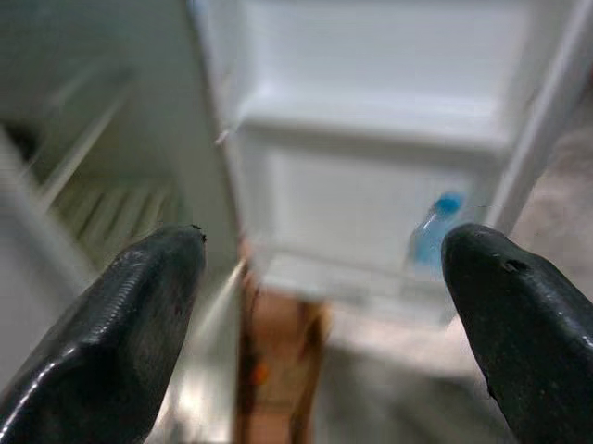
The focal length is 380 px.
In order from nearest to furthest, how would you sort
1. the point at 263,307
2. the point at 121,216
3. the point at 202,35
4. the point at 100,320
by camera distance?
the point at 100,320 → the point at 202,35 → the point at 121,216 → the point at 263,307

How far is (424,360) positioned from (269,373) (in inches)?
14.83

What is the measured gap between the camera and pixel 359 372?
35.50 inches

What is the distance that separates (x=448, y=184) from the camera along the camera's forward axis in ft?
1.48

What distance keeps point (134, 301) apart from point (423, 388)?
37.55 inches

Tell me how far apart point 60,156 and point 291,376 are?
72.7 cm

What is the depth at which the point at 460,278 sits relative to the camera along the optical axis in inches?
3.61

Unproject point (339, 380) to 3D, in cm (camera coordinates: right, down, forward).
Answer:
(9.2, 37.9, 89.3)

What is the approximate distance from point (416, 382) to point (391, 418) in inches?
4.00

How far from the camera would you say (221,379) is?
0.61 metres

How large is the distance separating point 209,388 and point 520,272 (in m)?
0.61

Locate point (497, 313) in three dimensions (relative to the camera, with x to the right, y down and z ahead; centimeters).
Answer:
(4.0, 1.9, 7.7)

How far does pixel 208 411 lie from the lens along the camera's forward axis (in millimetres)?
569

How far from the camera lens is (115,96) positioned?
44.4 centimetres

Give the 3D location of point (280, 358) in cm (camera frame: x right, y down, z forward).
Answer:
(-4.8, 32.5, 88.9)

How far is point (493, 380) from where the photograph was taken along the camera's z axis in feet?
0.26

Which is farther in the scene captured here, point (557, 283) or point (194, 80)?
point (194, 80)

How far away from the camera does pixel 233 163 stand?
50.6 centimetres

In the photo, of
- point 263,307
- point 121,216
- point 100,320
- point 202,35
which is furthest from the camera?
point 263,307

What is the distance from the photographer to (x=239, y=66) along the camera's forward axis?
45.8cm

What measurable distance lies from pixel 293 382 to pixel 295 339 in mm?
117

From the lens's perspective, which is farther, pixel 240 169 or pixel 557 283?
pixel 240 169

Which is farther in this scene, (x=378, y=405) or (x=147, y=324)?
(x=378, y=405)
